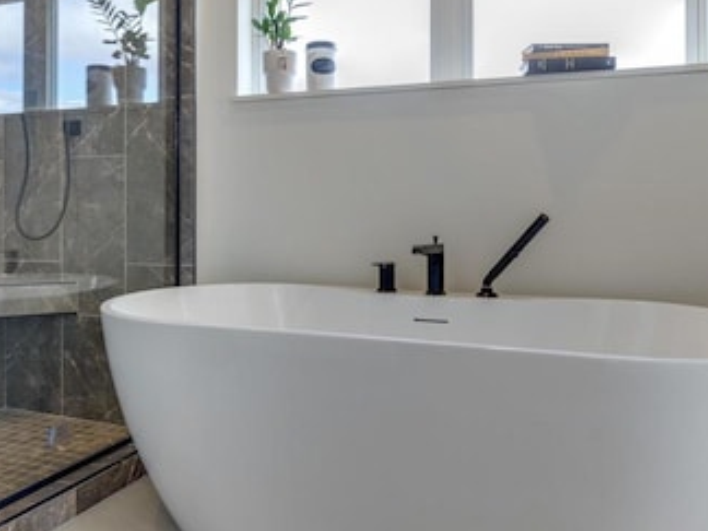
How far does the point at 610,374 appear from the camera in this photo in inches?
46.2

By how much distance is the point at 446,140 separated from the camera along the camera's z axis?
211 centimetres

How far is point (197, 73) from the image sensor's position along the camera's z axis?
93.6 inches

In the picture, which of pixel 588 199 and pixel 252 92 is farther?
pixel 252 92

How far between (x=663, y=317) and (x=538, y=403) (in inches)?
28.3

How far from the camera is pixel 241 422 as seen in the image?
145 centimetres

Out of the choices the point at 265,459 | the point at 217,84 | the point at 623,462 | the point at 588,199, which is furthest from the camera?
the point at 217,84

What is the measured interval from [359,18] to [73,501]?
1.82m

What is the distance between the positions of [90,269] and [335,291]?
0.89 m

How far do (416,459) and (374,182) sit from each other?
1089 millimetres

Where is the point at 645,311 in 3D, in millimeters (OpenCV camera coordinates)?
(760, 110, 1791)

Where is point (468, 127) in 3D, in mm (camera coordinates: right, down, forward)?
(361, -445, 2081)

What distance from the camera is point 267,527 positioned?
1539 mm

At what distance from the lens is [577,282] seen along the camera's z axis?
6.64 feet

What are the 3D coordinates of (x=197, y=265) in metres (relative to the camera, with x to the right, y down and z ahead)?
(-0.59, -0.01, 2.46)

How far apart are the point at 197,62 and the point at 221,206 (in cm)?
55

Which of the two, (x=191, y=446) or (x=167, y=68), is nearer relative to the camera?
(x=191, y=446)

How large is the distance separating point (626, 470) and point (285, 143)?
1.53 m

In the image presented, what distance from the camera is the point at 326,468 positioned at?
1412mm

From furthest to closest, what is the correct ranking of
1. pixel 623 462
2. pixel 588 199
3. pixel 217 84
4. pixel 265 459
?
pixel 217 84 > pixel 588 199 > pixel 265 459 > pixel 623 462

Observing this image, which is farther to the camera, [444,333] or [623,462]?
[444,333]

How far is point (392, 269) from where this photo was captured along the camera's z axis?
81.2 inches

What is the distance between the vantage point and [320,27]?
2.39m
